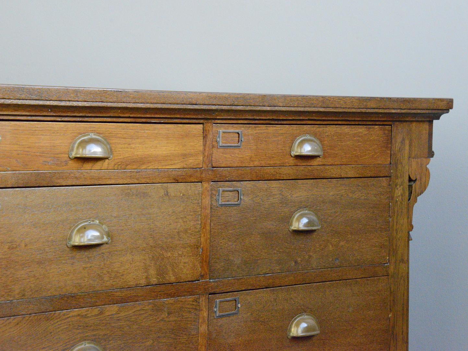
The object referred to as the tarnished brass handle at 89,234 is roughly 9cm long.
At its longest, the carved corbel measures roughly 22cm.
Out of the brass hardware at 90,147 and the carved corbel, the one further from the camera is the carved corbel.
